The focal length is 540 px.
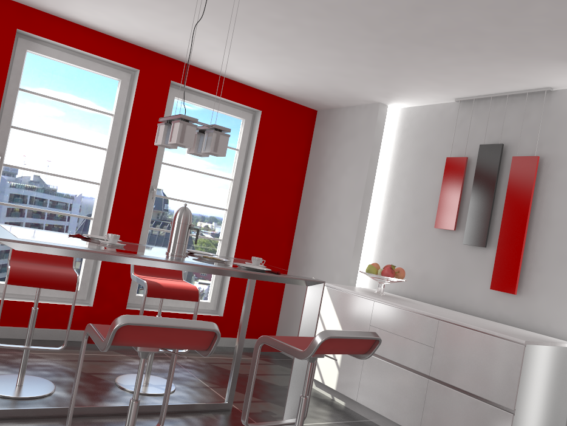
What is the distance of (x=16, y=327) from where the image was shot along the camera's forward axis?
4.28 metres

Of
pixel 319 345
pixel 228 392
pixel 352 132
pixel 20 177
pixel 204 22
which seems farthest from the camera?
pixel 352 132

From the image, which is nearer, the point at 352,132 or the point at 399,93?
the point at 399,93

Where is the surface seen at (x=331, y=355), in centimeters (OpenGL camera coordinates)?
(38, -114, -433)

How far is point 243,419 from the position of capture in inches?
100

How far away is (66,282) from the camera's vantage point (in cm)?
321

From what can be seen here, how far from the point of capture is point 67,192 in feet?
14.9

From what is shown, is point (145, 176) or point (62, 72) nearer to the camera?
point (62, 72)

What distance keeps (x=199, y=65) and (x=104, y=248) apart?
2.91 m

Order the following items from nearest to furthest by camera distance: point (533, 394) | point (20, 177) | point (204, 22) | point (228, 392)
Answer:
1. point (533, 394)
2. point (228, 392)
3. point (204, 22)
4. point (20, 177)

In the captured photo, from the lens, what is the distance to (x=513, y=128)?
163 inches

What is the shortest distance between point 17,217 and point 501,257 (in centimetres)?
379

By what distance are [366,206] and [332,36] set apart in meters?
1.87

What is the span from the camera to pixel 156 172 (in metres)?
4.98

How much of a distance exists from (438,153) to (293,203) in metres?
1.70

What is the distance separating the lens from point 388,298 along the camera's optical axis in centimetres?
421

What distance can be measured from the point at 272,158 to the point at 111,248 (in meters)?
3.18

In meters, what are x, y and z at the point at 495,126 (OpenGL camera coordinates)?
(1.67, 0.68, -4.26)

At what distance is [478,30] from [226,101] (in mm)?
2735

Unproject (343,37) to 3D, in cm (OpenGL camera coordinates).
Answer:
(41, 119, -364)

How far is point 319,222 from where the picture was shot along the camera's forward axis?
5.49 metres

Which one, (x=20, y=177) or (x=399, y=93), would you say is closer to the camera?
(x=20, y=177)

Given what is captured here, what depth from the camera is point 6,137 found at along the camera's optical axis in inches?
167
